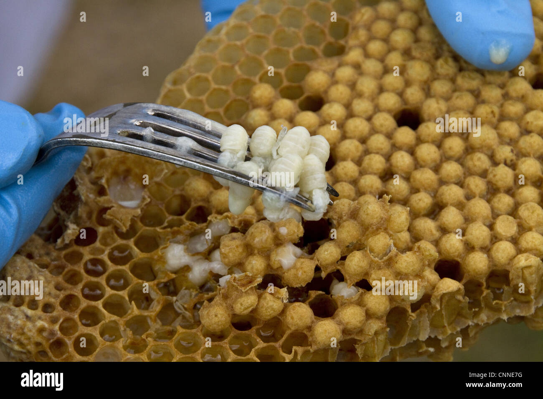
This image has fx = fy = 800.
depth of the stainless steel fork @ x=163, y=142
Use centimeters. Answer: The camera is 20.0 centimeters from the stainless steel fork @ x=163, y=142.
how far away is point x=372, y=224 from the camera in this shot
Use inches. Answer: I'd say 8.2 inches.
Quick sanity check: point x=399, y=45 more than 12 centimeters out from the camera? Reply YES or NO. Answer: YES
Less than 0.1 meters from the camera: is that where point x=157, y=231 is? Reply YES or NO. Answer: NO
